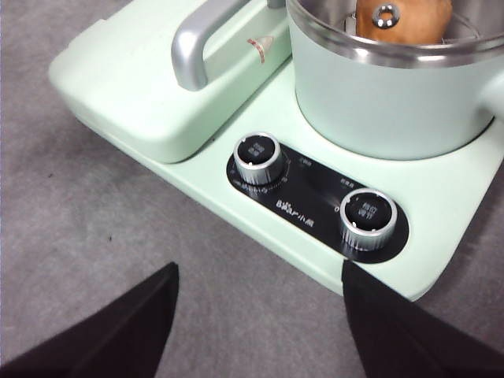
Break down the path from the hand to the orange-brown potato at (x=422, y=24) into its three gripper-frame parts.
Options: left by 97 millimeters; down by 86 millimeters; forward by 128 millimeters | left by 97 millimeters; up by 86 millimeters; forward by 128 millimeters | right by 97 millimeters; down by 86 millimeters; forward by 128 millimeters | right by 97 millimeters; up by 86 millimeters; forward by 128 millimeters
right by 97 millimeters; up by 86 millimeters; forward by 128 millimeters
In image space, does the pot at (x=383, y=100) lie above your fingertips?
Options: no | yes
yes
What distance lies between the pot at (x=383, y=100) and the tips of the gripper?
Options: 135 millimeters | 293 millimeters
135 millimeters
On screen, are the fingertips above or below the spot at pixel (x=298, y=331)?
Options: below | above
above
